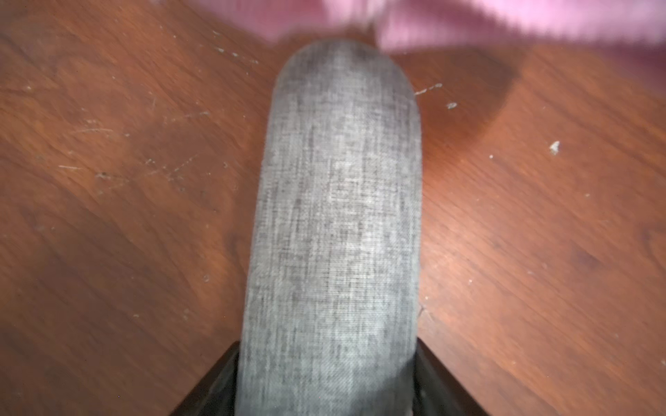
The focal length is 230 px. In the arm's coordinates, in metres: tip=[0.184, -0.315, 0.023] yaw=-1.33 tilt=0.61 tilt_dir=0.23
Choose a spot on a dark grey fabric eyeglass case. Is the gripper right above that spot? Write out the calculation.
Dark grey fabric eyeglass case: at (339, 198)
Where the gripper would land: (330, 341)
Error right in the picture: about 0.002 m
Error up in the picture: about 0.050 m
Picture right, in the arm's axes = (cos(yaw), sin(yaw)) = (cos(-1.33), sin(-1.33)) = (0.238, -0.971)
Picture up, in the arm's axes = (-sin(yaw), cos(yaw)) = (0.971, 0.238)
Move = error right * picture right + error up * picture up = 0.002 * (0.238, -0.971) + 0.050 * (0.971, 0.238) = (0.049, 0.010) m
Target = tip + move = (0.184, -0.315) + (0.049, 0.010) = (0.233, -0.305) m
Length of the move = sqrt(0.049^2 + 0.010^2) = 0.050 m
Lined up (within 0.02 m)? 0.050 >= 0.02, so no
